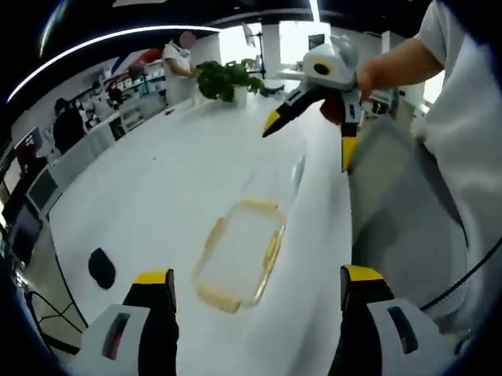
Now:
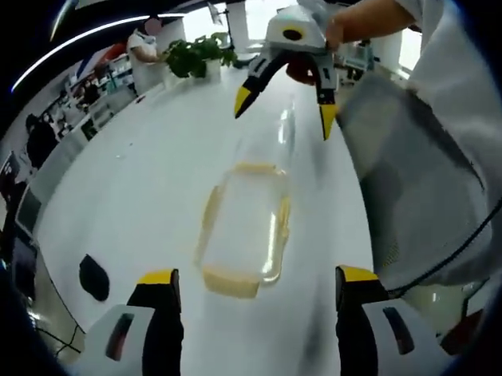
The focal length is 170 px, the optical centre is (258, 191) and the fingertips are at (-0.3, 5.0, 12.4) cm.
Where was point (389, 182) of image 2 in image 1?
[384, 227]
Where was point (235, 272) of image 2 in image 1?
[223, 290]
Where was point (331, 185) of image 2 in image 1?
[325, 232]
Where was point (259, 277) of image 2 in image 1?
[242, 298]
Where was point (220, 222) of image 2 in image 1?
[220, 247]
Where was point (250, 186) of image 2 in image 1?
[251, 221]
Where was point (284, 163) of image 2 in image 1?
[286, 204]
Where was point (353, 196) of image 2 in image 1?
[343, 245]
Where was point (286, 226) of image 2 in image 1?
[273, 261]
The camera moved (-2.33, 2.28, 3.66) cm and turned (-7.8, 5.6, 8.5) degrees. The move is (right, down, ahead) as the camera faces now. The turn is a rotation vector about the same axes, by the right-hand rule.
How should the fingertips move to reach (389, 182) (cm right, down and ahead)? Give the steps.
Same point in image 1: (384, 227)
Lens distortion: too large to triangulate
Estimated depth ≈ 21.8 cm
Right of the camera ≈ 21.6 cm
Down from the camera ≈ -1.5 cm
From the fingertips = (right, down, depth) - fingertips = (21.6, -1.5, 21.8) - (-0.3, 5.0, 12.4) = (21.9, -6.5, 9.4) cm
Between the fingers? no
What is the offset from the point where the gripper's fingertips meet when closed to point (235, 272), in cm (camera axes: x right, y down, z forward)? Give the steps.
Same point in image 1: (223, 290)
Lens distortion: noticeable, but triangulation still works here
With the camera's turn undone = (223, 290) rotated by (7.8, -5.6, -8.5) degrees = (221, 268)
Parallax in x = 221 - 235 = -14 px
Pixels from centre = 221 - 258 = -37 px
Depth = (focal length · move right - pixels from centre · move ahead) / parallax = (170 · (-2.33) - (-37) · 3.66) / (-14) = (-396.1 - (-135.42)) / (-14) = -260.68 / (-14) = 18.6 cm
Right of the camera ≈ -2.8 cm
Down from the camera ≈ 9.8 cm
From the fingertips = (right, down, depth) - fingertips = (-2.8, 9.8, 18.6) - (-0.3, 5.0, 12.4) = (-2.5, 4.8, 6.2) cm
Between the fingers? no
